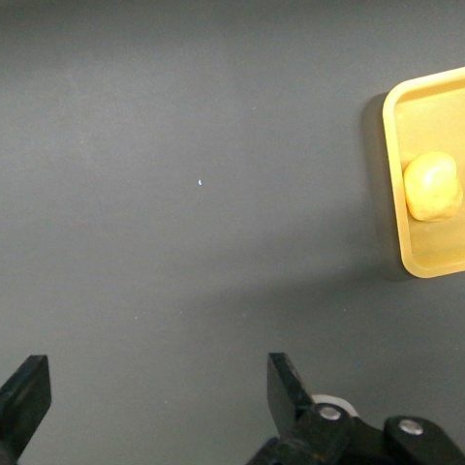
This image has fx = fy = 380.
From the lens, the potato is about 46.3 centimeters away.
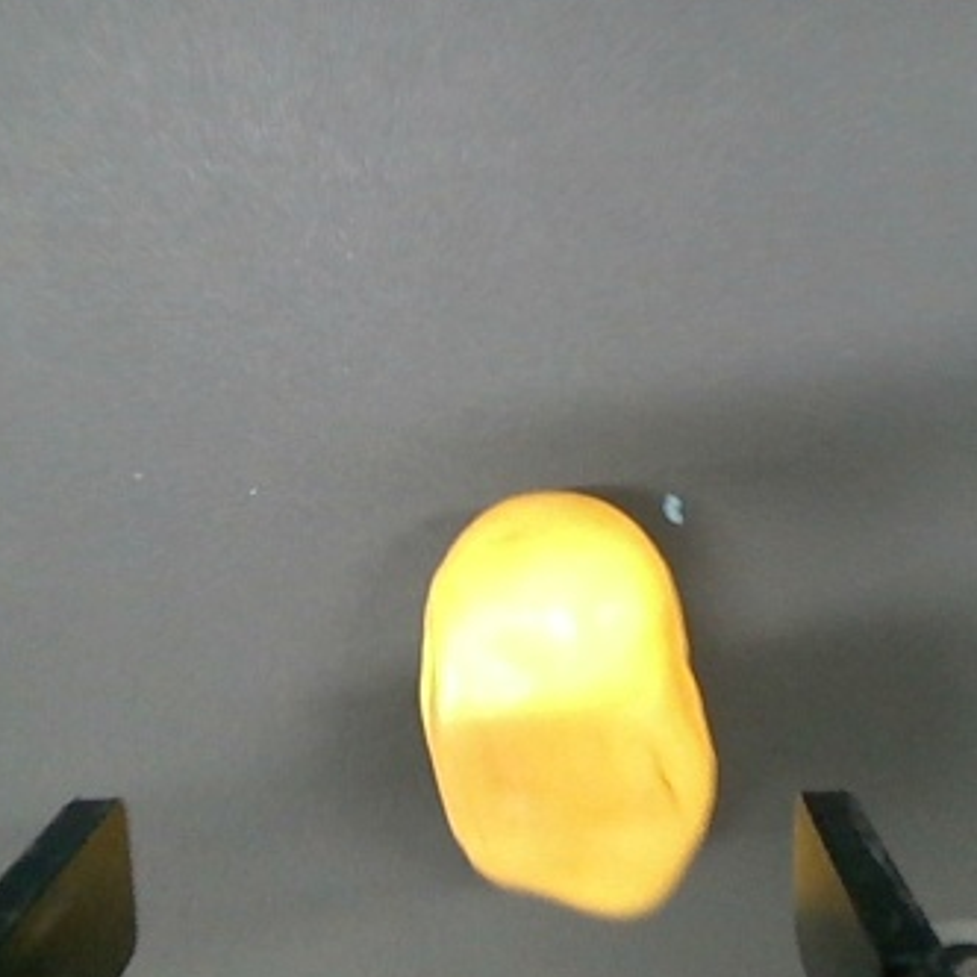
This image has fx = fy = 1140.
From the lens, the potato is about 22.1 centimeters away.
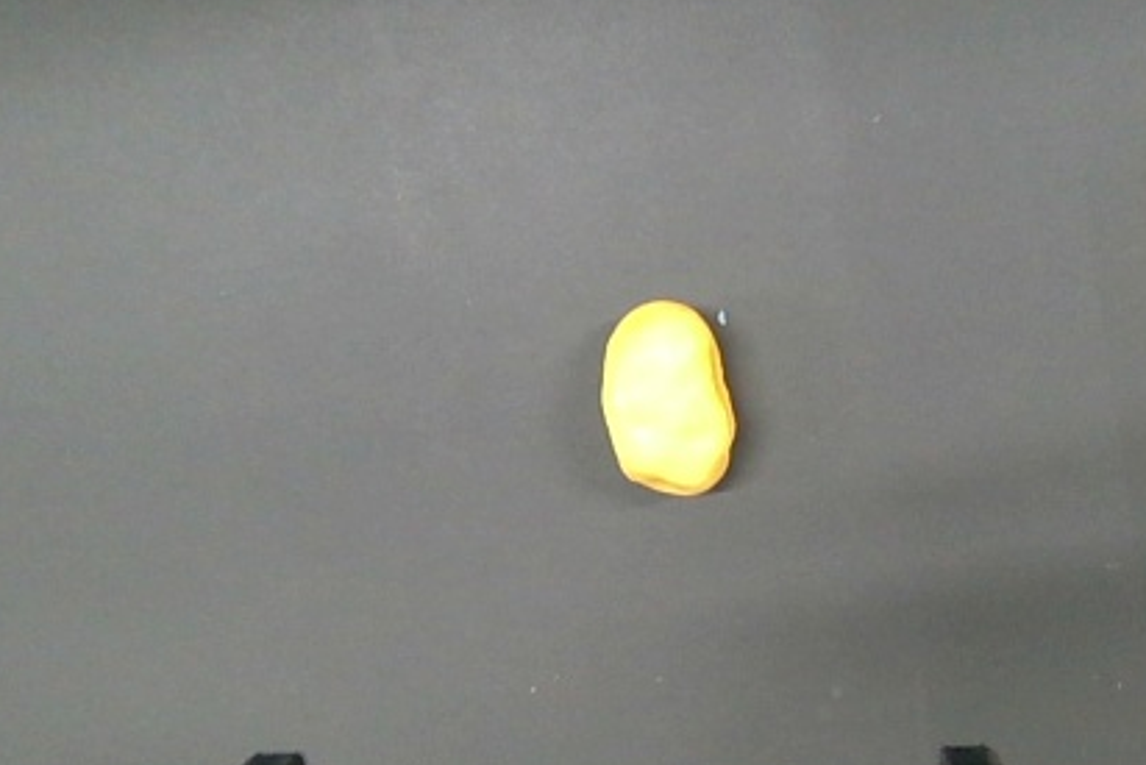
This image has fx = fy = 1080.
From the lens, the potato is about 49.3 centimeters away.
